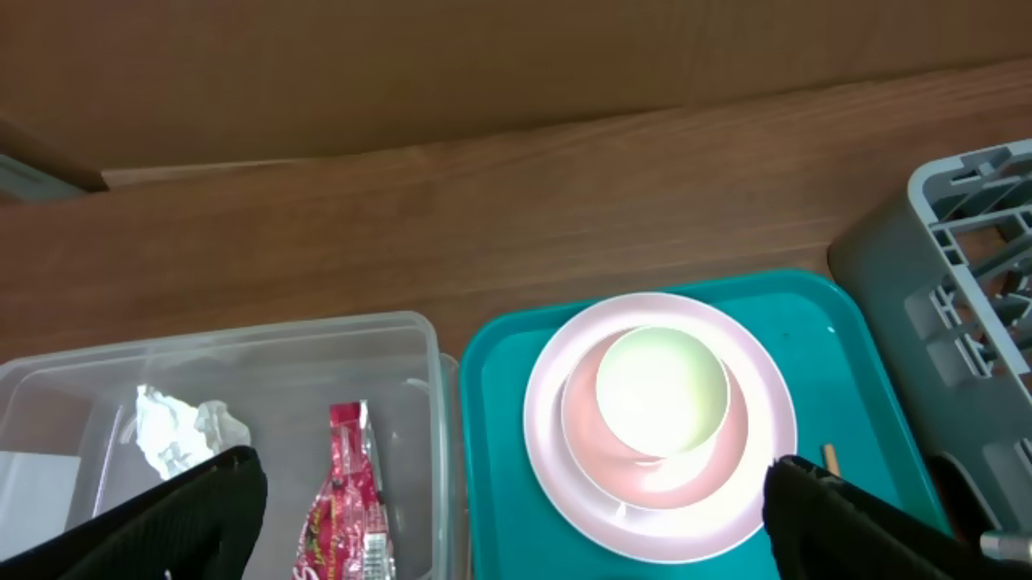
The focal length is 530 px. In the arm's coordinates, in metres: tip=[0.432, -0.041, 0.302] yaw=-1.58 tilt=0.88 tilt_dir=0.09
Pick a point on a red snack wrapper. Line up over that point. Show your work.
Red snack wrapper: pixel (345, 548)
Spot straight below the gripper: (562, 510)
Gap right in the image ~ -0.149 m
Gap up in the image ~ -0.026 m
Image right, in the arm's axes = (cos(yaw), sin(yaw)) = (cos(-1.58), sin(-1.58)) = (-0.009, -1.000)
Image up, in the arm's axes = (-sin(yaw), cos(yaw)) = (1.000, -0.009)
Move = gap right * image right + gap up * image up = -0.149 * (-0.009, -1.000) + (-0.026) * (1.000, -0.009) = (-0.025, 0.149) m
Target = tip + move = (0.432, -0.041) + (-0.025, 0.149) = (0.407, 0.108) m
Distance to move = sqrt((-0.025)**2 + 0.149**2) = 0.151 m
Lined up before moving (within 0.02 m)? 0.151 >= 0.02, so no
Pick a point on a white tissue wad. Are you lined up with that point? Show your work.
White tissue wad: pixel (184, 434)
Spot straight below the gripper: (562, 510)
Gap right in the image ~ -0.259 m
Gap up in the image ~ 0.045 m
Image right, in the arm's axes = (cos(yaw), sin(yaw)) = (cos(-1.58), sin(-1.58)) = (-0.009, -1.000)
Image up, in the arm's axes = (-sin(yaw), cos(yaw)) = (1.000, -0.009)
Move = gap right * image right + gap up * image up = -0.259 * (-0.009, -1.000) + 0.045 * (1.000, -0.009) = (0.047, 0.259) m
Target = tip + move = (0.432, -0.041) + (0.047, 0.259) = (0.479, 0.218) m
Distance to move = sqrt(0.047**2 + 0.259**2) = 0.263 m
Lined up (within 0.02 m)? 0.263 >= 0.02, so no
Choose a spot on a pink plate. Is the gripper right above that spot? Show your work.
Pink plate: pixel (686, 534)
Spot straight below the gripper: (562, 510)
Gap right in the image ~ 0.080 m
Gap up in the image ~ -0.014 m
Image right, in the arm's axes = (cos(yaw), sin(yaw)) = (cos(-1.58), sin(-1.58)) = (-0.009, -1.000)
Image up, in the arm's axes = (-sin(yaw), cos(yaw)) = (1.000, -0.009)
Move = gap right * image right + gap up * image up = 0.080 * (-0.009, -1.000) + (-0.014) * (1.000, -0.009) = (-0.015, -0.080) m
Target = tip + move = (0.432, -0.041) + (-0.015, -0.080) = (0.417, -0.121) m
Distance to move = sqrt((-0.015)**2 + (-0.080)**2) = 0.081 m
Lined up (within 0.02 m)? 0.081 >= 0.02, so no
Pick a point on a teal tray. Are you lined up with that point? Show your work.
Teal tray: pixel (794, 308)
Spot straight below the gripper: (562, 510)
Gap right in the image ~ 0.182 m
Gap up in the image ~ 0.146 m
Image right, in the arm's axes = (cos(yaw), sin(yaw)) = (cos(-1.58), sin(-1.58)) = (-0.009, -1.000)
Image up, in the arm's axes = (-sin(yaw), cos(yaw)) = (1.000, -0.009)
Move = gap right * image right + gap up * image up = 0.182 * (-0.009, -1.000) + 0.146 * (1.000, -0.009) = (0.144, -0.183) m
Target = tip + move = (0.432, -0.041) + (0.144, -0.183) = (0.576, -0.224) m
Distance to move = sqrt(0.144**2 + (-0.183)**2) = 0.233 m
Lined up (within 0.02 m)? 0.233 >= 0.02, so no
